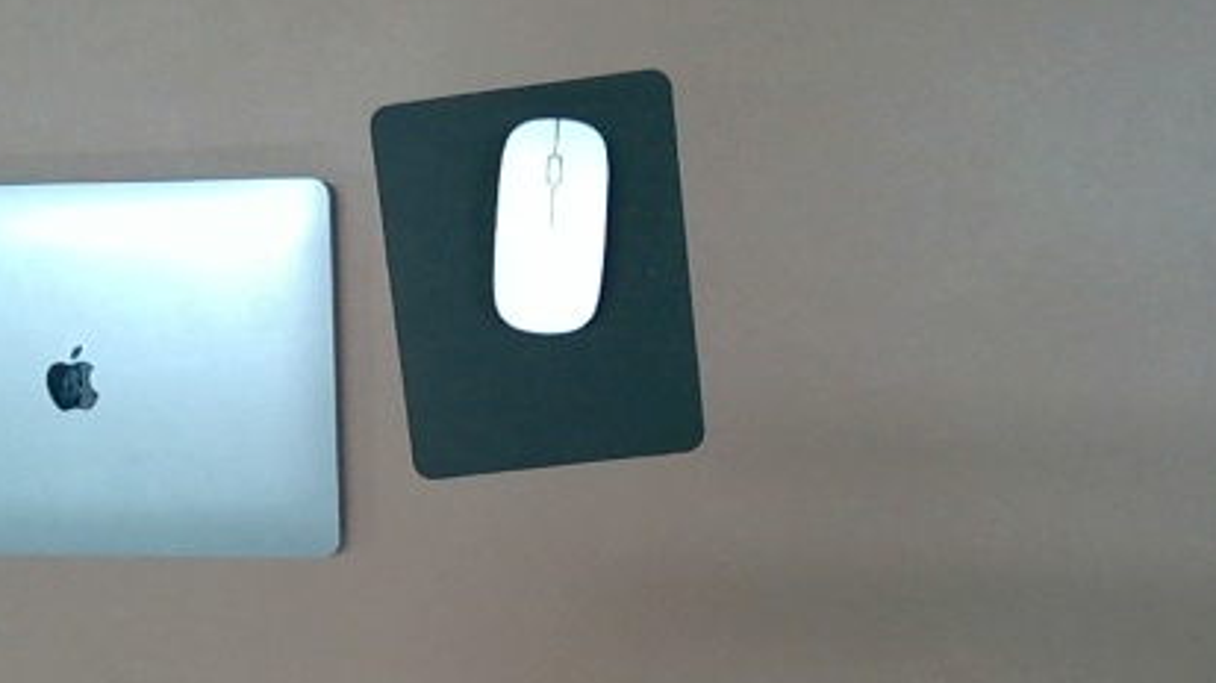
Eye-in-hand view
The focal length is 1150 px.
Planning a pinch grasp on the mouse: how wide is it?
Options: 0.10 metres | 0.06 metres
Answer:
0.06 metres
Estimate the actual length of the mouse.
Options: 0.19 metres | 0.31 metres | 0.11 metres
Answer:
0.11 metres
Tell me the distance from the viewpoint to the mouse.
Options: 2.17 metres | 0.60 metres | 1.14 metres
Answer:
0.60 metres
